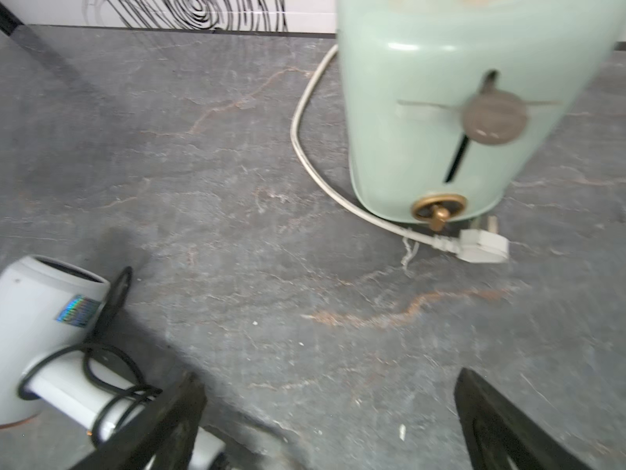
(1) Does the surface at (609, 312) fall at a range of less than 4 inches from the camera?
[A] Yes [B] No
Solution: [B]
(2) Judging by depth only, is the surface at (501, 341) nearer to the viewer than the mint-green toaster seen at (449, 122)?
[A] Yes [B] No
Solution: [B]
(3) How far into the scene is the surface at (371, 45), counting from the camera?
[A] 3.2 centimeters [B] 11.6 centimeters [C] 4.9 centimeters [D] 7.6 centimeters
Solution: [B]
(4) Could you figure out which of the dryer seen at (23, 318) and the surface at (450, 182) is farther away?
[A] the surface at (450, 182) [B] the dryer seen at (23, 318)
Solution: [B]
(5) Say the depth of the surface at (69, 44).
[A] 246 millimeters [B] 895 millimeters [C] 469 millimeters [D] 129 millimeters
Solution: [C]
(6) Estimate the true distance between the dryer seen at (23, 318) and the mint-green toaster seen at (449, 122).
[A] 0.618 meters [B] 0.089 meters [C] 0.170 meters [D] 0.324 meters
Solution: [D]
